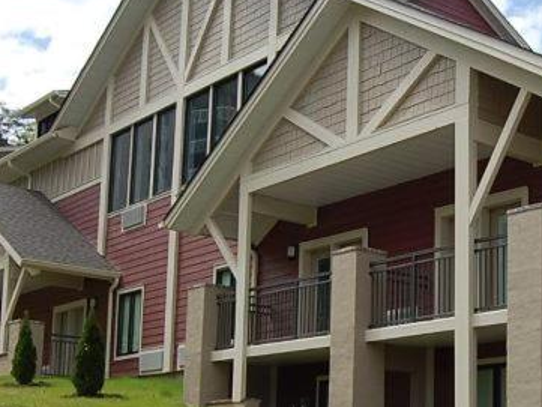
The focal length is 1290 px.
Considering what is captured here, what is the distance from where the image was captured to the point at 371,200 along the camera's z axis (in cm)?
2298

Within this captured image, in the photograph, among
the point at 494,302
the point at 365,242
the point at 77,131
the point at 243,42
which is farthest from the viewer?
the point at 77,131

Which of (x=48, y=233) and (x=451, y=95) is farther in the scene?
(x=48, y=233)

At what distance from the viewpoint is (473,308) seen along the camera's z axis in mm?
17904

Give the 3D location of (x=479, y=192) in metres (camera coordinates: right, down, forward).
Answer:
(2.91, -0.15, 17.84)

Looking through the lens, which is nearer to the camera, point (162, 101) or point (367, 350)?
point (367, 350)

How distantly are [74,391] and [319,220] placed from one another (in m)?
6.26

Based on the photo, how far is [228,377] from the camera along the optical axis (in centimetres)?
2371

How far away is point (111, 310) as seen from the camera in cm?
3206

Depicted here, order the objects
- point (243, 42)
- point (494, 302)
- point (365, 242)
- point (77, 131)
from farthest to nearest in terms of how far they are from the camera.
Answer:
1. point (77, 131)
2. point (243, 42)
3. point (365, 242)
4. point (494, 302)

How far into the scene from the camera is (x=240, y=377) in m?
22.7

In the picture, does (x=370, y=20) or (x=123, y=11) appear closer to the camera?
(x=370, y=20)

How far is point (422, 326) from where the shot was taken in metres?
18.8

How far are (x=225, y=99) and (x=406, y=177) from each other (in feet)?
26.5

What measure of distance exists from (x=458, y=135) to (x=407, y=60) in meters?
1.93

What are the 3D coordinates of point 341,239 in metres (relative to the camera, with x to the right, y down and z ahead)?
(1.29, 0.66, 23.65)

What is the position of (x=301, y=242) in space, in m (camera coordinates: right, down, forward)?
(0.57, 0.75, 24.69)

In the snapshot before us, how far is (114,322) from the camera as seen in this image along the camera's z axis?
31.9m

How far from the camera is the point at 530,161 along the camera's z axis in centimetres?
1947

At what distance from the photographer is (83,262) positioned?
105 feet

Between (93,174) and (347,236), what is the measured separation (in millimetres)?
12651

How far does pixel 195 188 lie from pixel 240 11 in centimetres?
641

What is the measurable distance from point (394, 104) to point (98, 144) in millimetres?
16329
